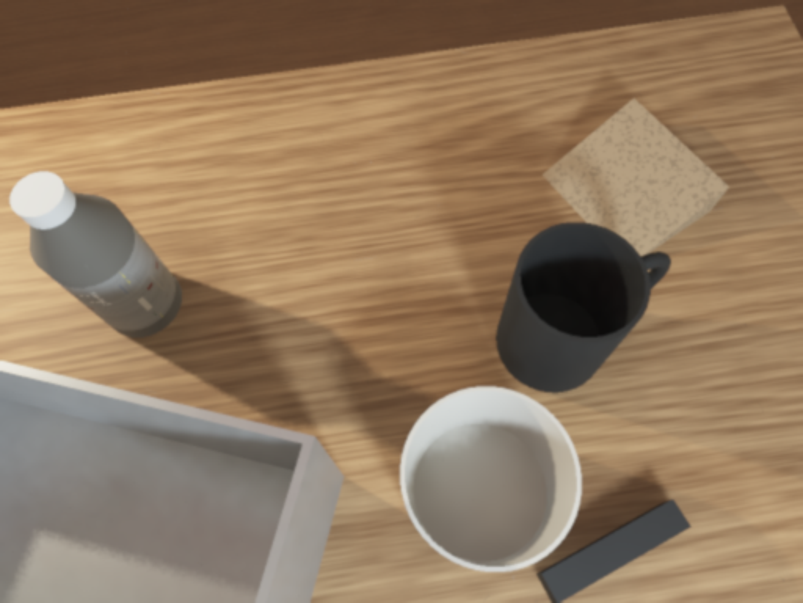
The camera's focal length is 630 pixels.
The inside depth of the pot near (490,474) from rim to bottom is 68 mm.
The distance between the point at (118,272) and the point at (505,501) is 292 mm.
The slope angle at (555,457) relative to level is 86°.
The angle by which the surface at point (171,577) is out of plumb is 90°.
